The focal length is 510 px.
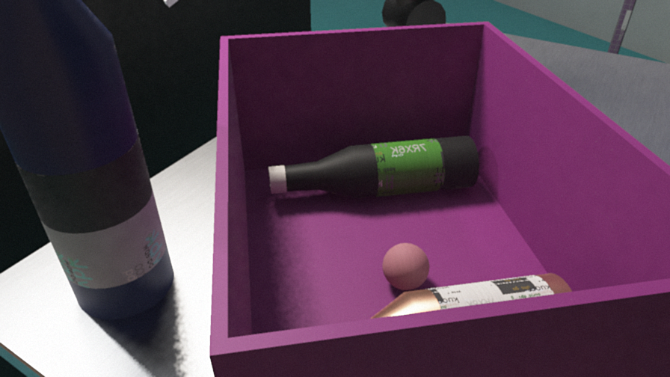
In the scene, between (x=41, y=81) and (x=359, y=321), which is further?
(x=41, y=81)

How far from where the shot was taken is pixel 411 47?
57.3 cm

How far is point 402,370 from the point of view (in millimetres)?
252

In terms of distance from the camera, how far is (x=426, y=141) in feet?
1.884

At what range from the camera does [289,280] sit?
19.00 inches

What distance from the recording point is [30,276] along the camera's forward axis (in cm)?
49.0

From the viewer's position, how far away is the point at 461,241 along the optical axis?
52.7cm

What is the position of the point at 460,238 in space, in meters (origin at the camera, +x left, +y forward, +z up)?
(-0.131, 0.530, -0.053)

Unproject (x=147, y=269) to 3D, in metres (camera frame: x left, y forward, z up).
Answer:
(0.162, 0.439, -0.070)

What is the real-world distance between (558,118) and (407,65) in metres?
0.196

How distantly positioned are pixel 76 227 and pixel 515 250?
1.320 feet

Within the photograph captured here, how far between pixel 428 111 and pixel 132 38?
53.1 cm

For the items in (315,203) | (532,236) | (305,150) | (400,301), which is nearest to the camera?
(400,301)

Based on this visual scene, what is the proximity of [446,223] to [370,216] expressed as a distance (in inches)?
3.23

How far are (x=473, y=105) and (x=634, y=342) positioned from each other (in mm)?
393

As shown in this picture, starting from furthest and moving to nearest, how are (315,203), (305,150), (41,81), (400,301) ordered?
(305,150) > (315,203) > (400,301) > (41,81)

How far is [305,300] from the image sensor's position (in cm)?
46.3

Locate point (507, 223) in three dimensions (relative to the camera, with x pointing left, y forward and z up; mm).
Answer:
(-187, 551, -38)

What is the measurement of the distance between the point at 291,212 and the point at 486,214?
217 mm

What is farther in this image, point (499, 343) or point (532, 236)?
point (532, 236)

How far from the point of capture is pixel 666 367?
0.295 metres

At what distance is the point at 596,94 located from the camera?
81.2cm

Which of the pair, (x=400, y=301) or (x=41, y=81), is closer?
(x=41, y=81)
